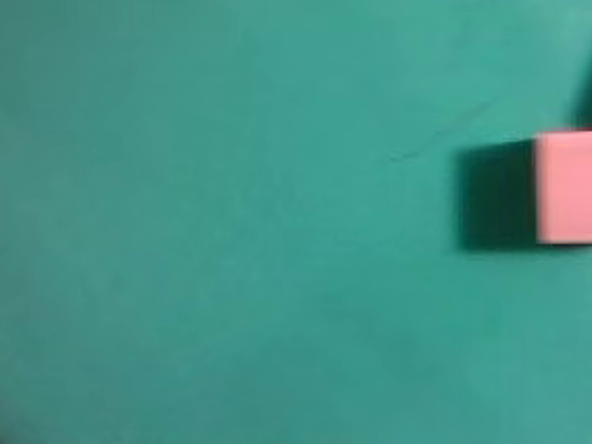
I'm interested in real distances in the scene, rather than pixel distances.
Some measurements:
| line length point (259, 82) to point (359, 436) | 114 mm |
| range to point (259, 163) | 321 mm |
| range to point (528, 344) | 300 mm |
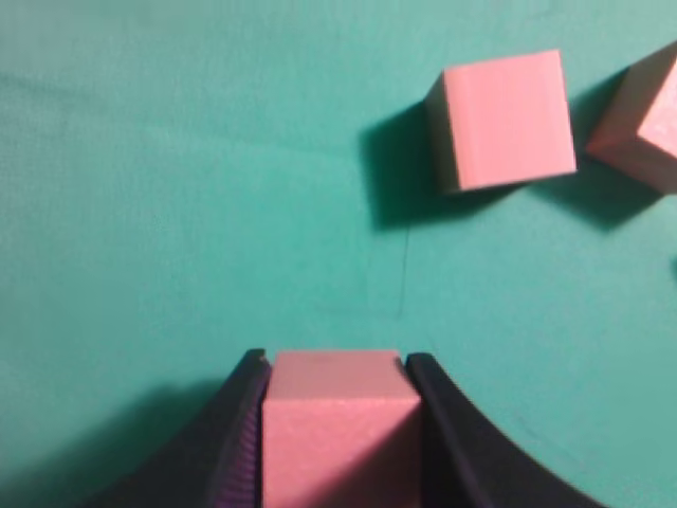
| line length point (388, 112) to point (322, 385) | 93 mm |
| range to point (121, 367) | 164 mm |
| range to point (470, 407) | 92 mm |
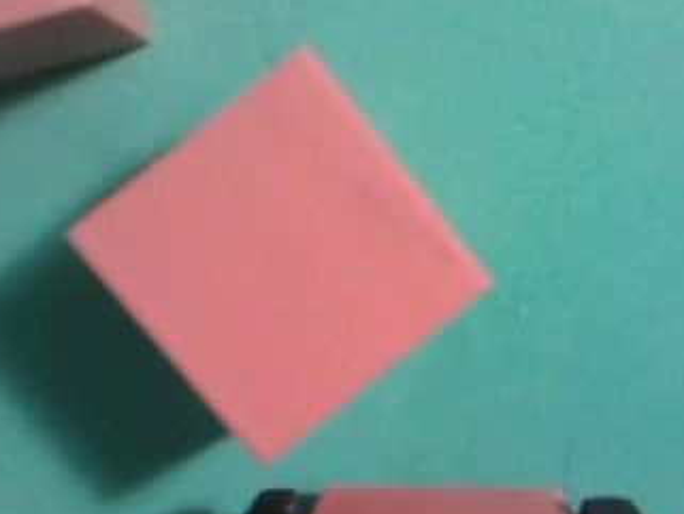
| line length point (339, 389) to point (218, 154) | 26 mm |
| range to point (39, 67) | 128 mm |
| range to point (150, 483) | 136 mm |
